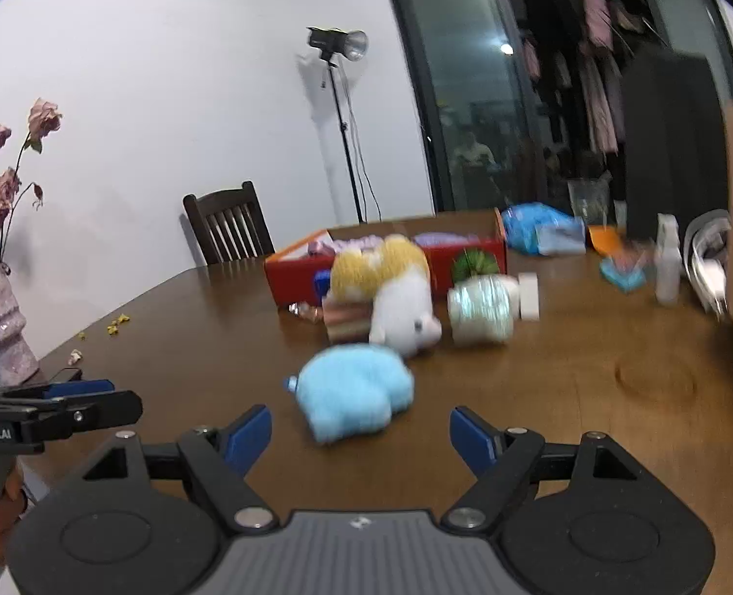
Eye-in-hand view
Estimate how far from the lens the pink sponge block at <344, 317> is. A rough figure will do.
I'd say 37 cm.
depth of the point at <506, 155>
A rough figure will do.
Somewhere near 191 cm.
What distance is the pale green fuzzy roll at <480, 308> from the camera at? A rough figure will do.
About 31 cm from the camera.
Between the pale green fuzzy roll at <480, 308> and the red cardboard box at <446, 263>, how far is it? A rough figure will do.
Around 12 cm.
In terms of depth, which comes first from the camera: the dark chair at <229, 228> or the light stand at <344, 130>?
The dark chair sits closer.
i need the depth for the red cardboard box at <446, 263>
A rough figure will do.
That's 42 cm.
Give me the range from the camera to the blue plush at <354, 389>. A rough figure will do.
I'd say 24 cm.
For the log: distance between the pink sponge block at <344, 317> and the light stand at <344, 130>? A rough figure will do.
169 cm or so.
